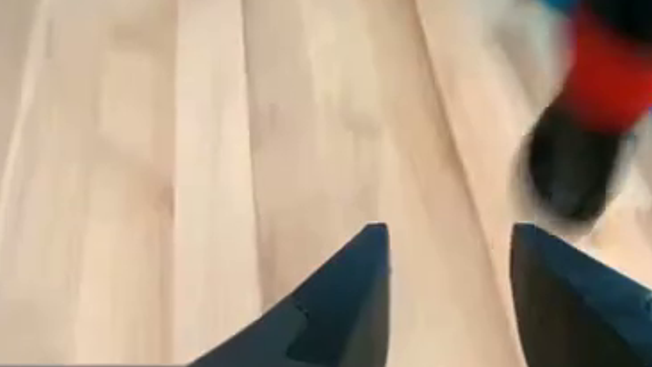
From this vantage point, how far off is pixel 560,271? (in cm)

Maybe 8.0 cm.

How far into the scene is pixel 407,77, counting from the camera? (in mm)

About 418 mm.

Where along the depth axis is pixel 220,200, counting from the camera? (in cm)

Estimated at 35.4 cm.

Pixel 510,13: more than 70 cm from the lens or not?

No

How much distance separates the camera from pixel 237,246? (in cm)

Maybe 34.0 cm.

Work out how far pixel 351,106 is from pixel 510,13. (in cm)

I'd say 17.6 cm.

